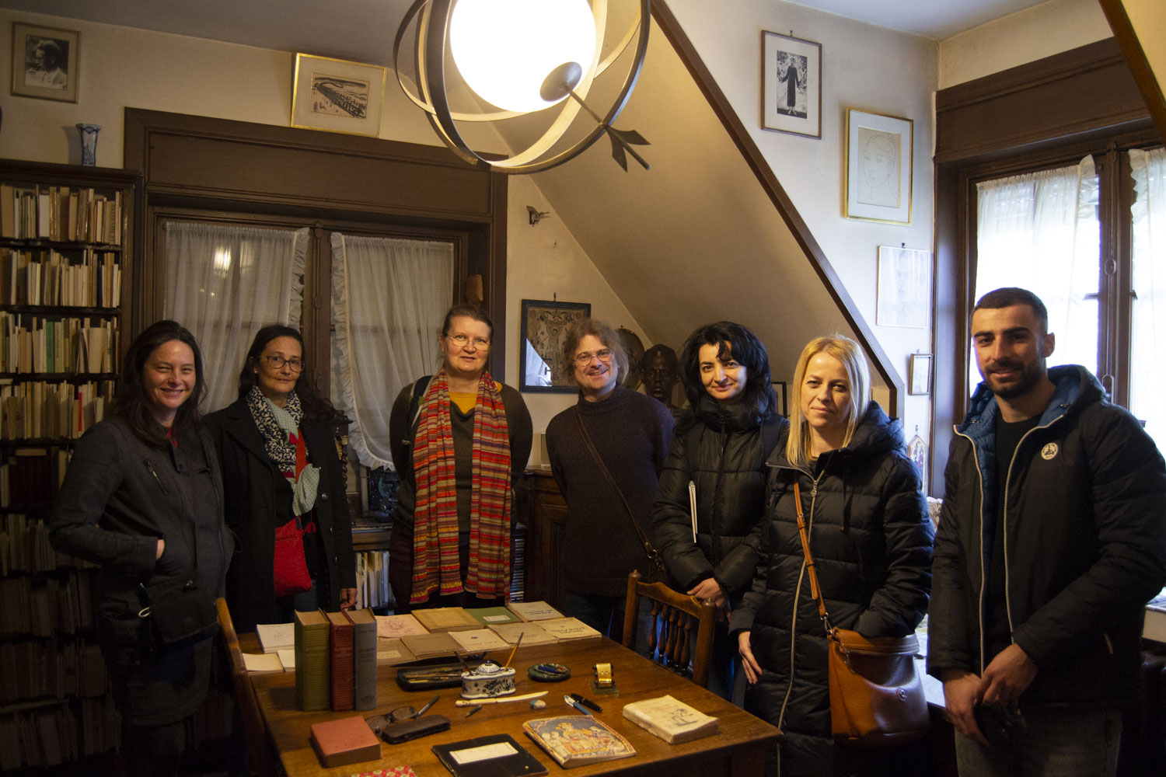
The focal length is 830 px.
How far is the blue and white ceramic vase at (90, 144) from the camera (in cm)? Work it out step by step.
Endpoints: (89, 123), (85, 166)
Actual span ≈ 17.5 cm
Apparent span = sqrt((89 - 85)^2 + (166 - 123)^2) = 43 px
Distance from the camera = focal length * actual span / apparent span = 830 * 17.5 / 43 = 337.8 cm
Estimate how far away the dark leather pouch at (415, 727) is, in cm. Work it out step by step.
Endpoints: (380, 736), (450, 720)
Actual span ≈ 13.1 cm
Apparent span = sqrt((450 - 380)^2 + (736 - 720)^2) = 72 px
Distance from the camera = focal length * actual span / apparent span = 830 * 13.1 / 72 = 151.0 cm
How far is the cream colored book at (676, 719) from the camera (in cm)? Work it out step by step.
Endpoints: (623, 708), (718, 731)
Actual span ≈ 18.5 cm
Apparent span = sqrt((718 - 623)^2 + (731 - 708)^2) = 98 px
Distance from the camera = focal length * actual span / apparent span = 830 * 18.5 / 98 = 156.7 cm
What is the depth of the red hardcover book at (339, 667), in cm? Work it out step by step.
Endpoints: (339, 611), (344, 711)
Actual span ≈ 19.6 cm
Apparent span = sqrt((344 - 339)^2 + (711 - 611)^2) = 100 px
Distance from the camera = focal length * actual span / apparent span = 830 * 19.6 / 100 = 162.7 cm
